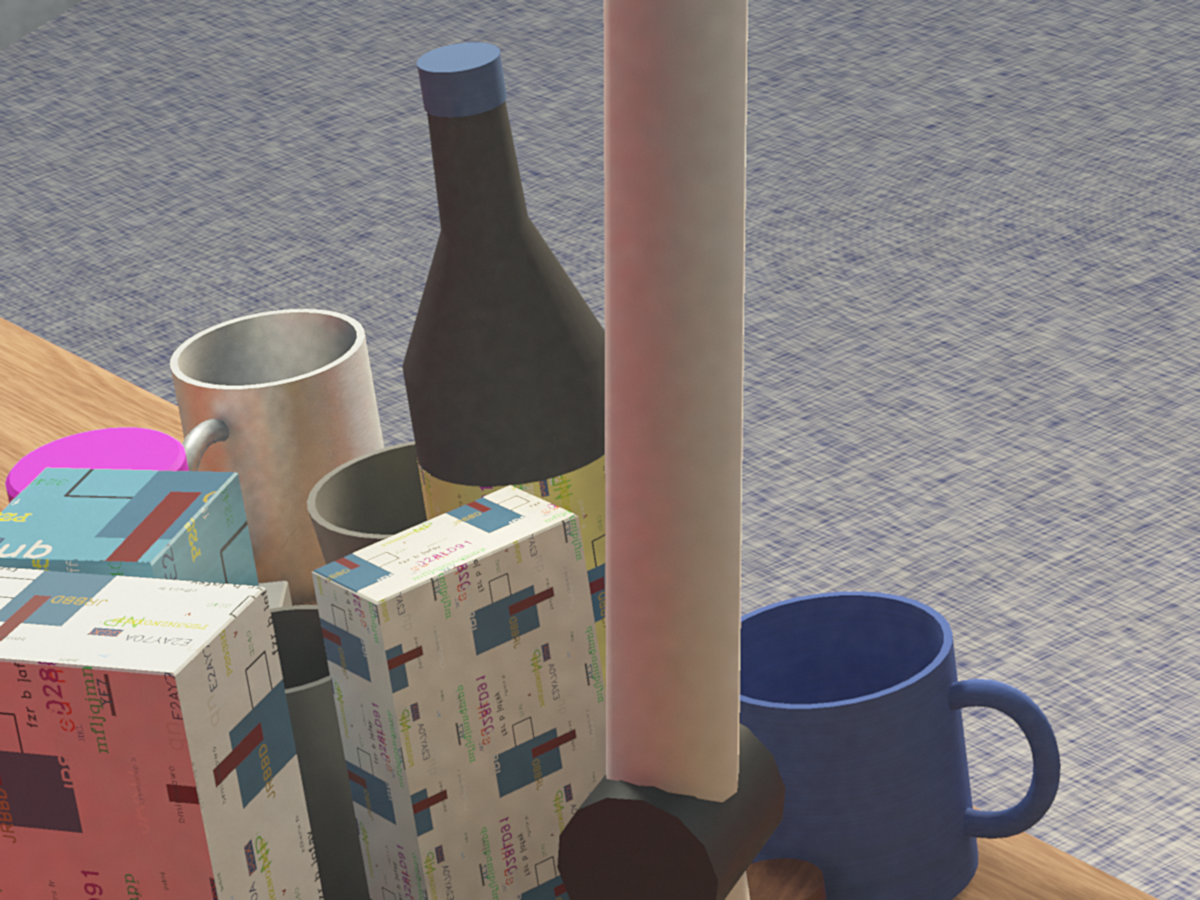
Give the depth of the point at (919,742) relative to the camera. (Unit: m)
1.63 m

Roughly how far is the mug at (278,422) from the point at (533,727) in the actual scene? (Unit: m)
0.34 m

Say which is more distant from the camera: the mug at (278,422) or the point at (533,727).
the mug at (278,422)

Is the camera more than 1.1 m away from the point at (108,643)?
yep

